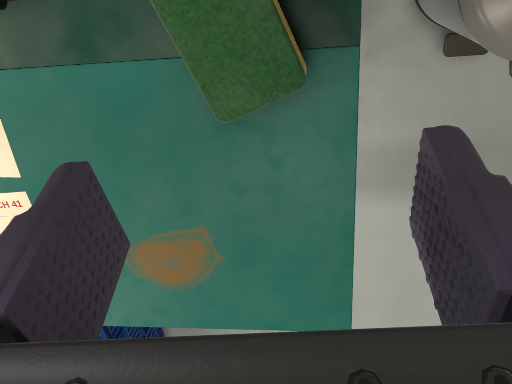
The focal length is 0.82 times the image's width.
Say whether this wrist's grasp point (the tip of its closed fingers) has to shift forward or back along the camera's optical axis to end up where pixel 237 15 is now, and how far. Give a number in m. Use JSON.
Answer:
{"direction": "forward", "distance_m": 0.115}

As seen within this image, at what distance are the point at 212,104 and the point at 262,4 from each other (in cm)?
6.8

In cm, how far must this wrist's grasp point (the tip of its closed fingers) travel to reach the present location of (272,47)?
14.9

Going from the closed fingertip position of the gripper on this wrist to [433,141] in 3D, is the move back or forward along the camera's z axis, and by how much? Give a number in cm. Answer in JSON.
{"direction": "back", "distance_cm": 2.4}

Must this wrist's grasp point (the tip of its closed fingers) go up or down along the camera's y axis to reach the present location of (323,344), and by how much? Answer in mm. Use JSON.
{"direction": "down", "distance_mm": 23}

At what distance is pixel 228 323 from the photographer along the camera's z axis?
1.352ft

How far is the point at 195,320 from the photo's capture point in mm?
415

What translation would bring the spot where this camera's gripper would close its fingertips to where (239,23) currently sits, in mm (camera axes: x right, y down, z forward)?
(-10, -100, 117)

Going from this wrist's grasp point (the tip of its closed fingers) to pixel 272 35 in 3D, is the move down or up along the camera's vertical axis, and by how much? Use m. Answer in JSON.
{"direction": "up", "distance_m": 0.093}

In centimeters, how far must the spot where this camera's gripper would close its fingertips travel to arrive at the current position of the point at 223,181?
20.7

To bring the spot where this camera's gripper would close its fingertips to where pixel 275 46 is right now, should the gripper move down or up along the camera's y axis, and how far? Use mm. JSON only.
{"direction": "up", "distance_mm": 87}

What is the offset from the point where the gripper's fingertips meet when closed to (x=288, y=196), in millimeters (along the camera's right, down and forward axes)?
(26, 3, 205)

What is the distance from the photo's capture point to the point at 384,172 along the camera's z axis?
44.31 inches

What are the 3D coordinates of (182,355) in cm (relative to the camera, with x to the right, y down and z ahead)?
(-1.1, 2.5, 6.6)

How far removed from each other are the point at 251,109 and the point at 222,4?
6.4 centimetres

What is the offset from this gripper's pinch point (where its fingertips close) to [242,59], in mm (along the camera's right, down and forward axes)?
(-8, -81, 126)

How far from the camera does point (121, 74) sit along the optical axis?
304 millimetres

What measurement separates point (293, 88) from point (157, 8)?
9.4 cm

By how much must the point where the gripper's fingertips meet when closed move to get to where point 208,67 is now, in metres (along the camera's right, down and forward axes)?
(-0.030, -0.078, 0.131)

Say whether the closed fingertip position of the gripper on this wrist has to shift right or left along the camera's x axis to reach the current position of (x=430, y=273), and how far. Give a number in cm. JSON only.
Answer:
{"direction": "right", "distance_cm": 4.7}
